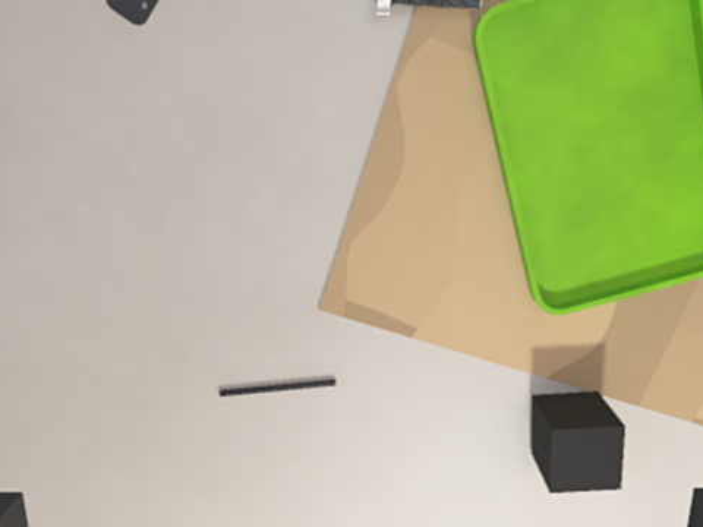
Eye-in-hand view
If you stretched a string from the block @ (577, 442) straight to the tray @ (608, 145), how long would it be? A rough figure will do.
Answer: 18 centimeters
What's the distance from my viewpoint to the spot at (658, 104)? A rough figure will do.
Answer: 34 centimeters
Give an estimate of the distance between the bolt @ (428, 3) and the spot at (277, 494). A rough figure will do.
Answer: 33 centimeters
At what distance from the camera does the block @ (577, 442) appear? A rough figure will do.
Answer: 36 centimeters
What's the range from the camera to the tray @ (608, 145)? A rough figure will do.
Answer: 35 centimeters
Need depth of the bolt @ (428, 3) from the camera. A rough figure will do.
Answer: 32 centimeters
